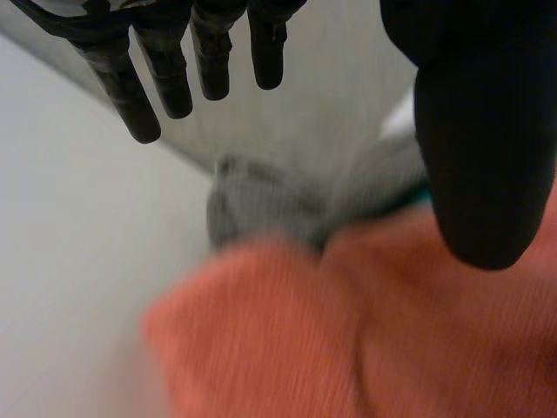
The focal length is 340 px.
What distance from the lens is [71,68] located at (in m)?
0.502

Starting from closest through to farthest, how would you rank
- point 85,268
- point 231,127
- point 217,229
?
point 217,229
point 85,268
point 231,127

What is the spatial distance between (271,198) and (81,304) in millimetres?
238

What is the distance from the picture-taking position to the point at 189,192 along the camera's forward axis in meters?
0.513

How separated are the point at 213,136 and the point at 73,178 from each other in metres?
0.218

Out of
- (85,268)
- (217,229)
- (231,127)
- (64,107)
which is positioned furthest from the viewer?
(231,127)

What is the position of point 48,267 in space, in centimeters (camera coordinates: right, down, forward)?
(-24.2, 5.8, 35.4)

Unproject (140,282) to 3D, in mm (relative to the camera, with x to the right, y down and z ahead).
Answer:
(-164, 84, 403)

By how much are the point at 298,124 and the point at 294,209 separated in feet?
0.986

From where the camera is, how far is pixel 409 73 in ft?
1.797

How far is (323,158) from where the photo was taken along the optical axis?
0.588 meters

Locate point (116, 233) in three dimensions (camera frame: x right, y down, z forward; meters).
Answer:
(-0.196, 0.026, 0.408)

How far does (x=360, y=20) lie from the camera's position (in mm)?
513

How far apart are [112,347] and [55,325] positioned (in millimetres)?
60

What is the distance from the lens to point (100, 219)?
1.332 ft

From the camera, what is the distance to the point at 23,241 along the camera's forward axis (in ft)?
1.154

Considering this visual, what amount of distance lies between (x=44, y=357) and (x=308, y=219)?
28.3 centimetres

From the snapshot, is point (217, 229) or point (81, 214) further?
point (81, 214)

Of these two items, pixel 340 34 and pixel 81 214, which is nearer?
pixel 81 214

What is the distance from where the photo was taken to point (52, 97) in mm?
468

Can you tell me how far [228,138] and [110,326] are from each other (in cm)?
32.9

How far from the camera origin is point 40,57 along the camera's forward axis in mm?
492

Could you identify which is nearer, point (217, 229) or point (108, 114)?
point (217, 229)
